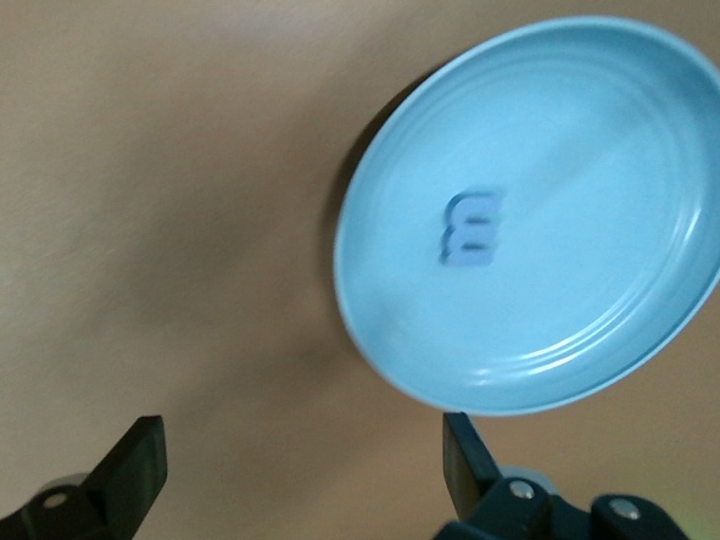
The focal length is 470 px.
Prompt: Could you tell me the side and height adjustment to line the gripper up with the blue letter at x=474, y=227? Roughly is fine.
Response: Right by 3 inches / up by 2 inches.

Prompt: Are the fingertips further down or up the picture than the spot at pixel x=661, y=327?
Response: Down.

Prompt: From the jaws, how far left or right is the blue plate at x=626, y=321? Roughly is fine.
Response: Right by 7 inches.

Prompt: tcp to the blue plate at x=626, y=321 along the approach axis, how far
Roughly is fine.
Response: 4 inches.

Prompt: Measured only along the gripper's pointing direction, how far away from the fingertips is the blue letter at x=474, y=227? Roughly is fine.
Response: 3 inches.

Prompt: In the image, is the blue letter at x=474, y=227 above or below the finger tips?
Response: Above.

